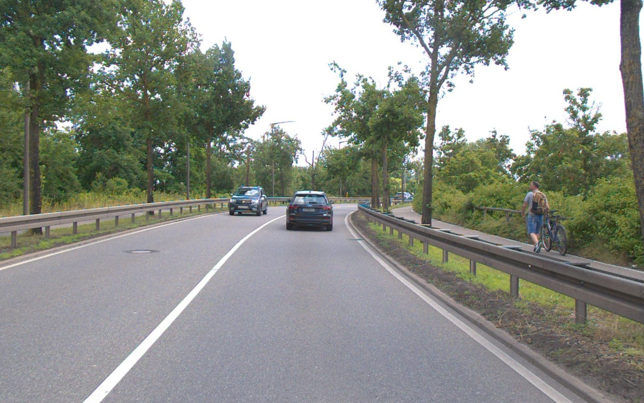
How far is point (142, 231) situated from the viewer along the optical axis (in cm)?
2203

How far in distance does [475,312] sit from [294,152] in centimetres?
5702

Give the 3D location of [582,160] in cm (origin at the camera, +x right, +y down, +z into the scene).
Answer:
(954, -143, 2382)

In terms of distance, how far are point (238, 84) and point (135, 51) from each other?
13573mm

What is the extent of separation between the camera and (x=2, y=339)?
667cm

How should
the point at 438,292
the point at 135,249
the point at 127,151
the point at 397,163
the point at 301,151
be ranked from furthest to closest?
the point at 301,151 > the point at 127,151 > the point at 397,163 > the point at 135,249 > the point at 438,292

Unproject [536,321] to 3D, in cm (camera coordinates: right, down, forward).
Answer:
(233, 124, 710)

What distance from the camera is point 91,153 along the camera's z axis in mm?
57790

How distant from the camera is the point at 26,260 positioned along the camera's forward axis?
1316cm

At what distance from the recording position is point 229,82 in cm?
4092

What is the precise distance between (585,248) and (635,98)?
857 centimetres

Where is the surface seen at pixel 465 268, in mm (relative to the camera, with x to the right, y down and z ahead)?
(2620, 1157, 11876)

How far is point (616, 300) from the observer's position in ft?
18.1

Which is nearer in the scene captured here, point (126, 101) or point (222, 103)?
point (126, 101)

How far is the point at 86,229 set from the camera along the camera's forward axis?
2186 cm

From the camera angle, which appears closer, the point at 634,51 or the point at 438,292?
the point at 634,51

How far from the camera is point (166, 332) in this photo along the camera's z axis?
7.03 meters

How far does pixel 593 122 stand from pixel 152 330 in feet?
66.1

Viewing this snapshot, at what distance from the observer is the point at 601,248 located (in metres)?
14.3

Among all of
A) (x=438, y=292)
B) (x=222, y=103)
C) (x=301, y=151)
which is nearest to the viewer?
(x=438, y=292)

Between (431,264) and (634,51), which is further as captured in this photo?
(431,264)

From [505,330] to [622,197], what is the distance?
8.35m

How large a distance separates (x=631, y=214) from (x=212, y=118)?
101ft
